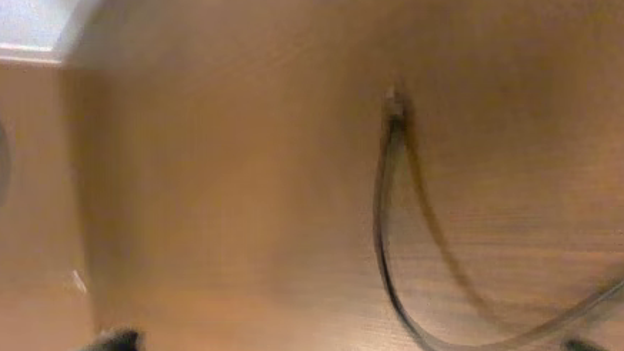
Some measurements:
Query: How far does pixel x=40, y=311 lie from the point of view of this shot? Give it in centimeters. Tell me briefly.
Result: 83.6 cm, roughly.
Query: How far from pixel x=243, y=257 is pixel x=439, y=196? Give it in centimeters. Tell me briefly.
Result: They're about 22.9 cm apart.
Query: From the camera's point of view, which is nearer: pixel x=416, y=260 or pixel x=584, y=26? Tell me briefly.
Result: Pixel x=584, y=26, it seems.
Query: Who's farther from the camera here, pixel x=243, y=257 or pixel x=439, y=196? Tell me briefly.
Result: The farther one is pixel x=243, y=257.
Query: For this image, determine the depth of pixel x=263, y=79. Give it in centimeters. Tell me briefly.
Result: I'd say 37.6 cm.
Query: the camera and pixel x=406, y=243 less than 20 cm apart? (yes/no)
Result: no
